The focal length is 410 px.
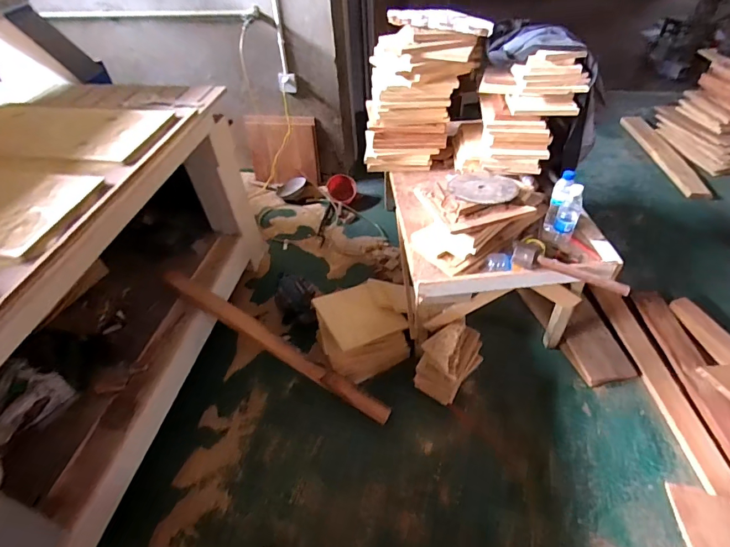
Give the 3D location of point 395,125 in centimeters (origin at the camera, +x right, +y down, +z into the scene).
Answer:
(11.7, -57.3, 157.0)

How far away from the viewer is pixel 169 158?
1262mm

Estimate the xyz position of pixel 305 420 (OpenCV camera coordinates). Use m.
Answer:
(-0.211, 0.524, 1.439)

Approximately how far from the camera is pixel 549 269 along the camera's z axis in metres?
1.197

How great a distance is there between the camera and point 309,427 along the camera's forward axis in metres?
1.419

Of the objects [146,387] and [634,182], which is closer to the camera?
[146,387]

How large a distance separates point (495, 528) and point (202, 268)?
1380mm

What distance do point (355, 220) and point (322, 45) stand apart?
86.1 centimetres

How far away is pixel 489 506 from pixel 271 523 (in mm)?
665

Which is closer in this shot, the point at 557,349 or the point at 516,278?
the point at 516,278

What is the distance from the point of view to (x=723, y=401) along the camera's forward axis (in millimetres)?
1329

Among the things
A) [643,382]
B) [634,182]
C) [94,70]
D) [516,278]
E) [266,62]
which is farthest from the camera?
[634,182]

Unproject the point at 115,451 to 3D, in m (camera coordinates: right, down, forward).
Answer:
(-0.758, 0.540, 1.229)

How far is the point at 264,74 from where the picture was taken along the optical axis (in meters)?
2.077

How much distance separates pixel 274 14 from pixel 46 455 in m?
1.970

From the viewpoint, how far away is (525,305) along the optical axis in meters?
1.674

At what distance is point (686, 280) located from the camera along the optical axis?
195.4 centimetres

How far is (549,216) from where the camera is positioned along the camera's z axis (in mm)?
1364

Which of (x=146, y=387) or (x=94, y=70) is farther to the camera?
(x=94, y=70)

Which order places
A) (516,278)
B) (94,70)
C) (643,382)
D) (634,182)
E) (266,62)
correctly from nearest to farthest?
(516,278), (643,382), (94,70), (266,62), (634,182)

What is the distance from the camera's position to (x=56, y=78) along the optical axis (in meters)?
2.022

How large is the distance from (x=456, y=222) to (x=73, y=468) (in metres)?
1.290

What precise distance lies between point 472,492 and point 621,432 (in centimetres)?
56.2
